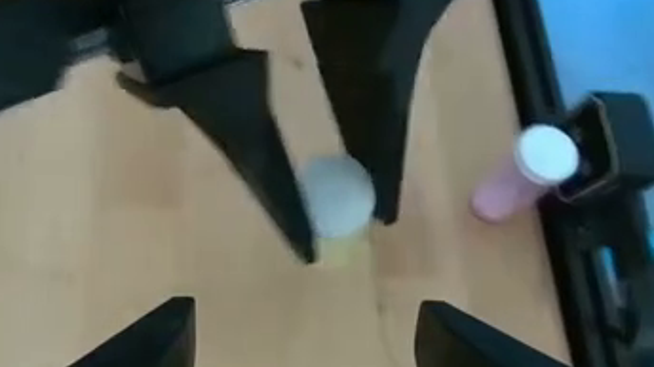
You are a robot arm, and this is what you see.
Checking: how far is the white cap at (544, 151) from my camera right now? A rough figure will do.
Around 0.27 metres
Jaw opening for the white cap at (544, 151)? A rough figure will do.
Around 0.03 metres
